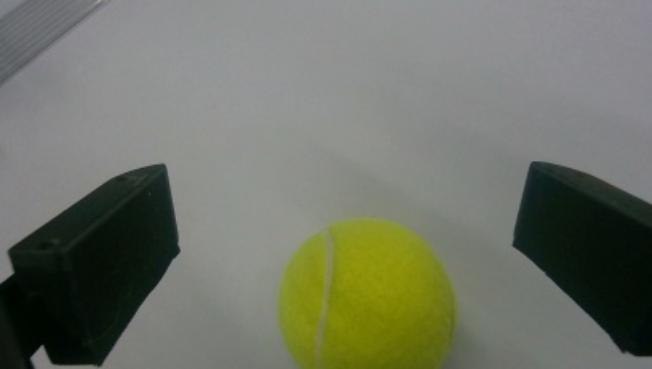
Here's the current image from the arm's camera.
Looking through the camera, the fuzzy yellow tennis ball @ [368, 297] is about 0.11 metres away.
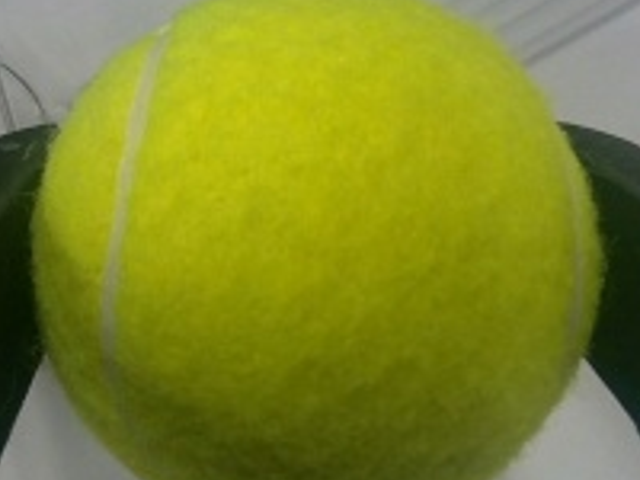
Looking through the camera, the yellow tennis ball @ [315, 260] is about 0.07 metres away.
